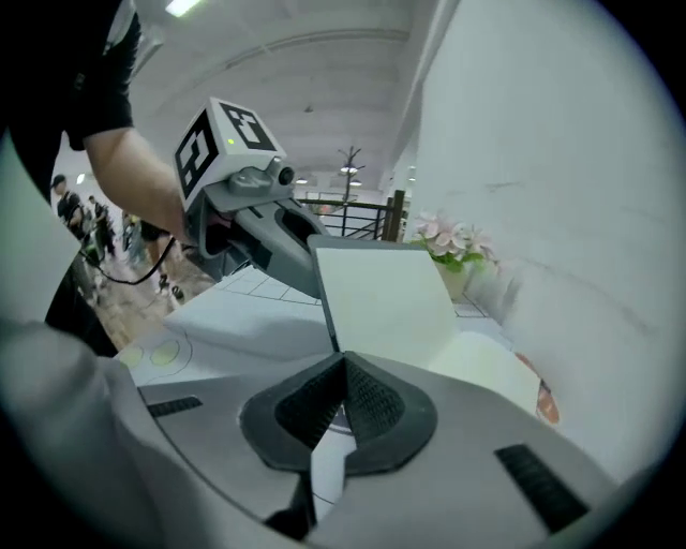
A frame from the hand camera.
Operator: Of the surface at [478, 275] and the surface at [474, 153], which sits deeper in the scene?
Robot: the surface at [474, 153]
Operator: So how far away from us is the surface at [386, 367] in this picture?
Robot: 8.7 cm
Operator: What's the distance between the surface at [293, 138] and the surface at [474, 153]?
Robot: 510.6 cm
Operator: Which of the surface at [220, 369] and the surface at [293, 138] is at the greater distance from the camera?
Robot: the surface at [293, 138]
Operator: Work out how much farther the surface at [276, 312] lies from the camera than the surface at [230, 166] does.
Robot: 16.1 cm
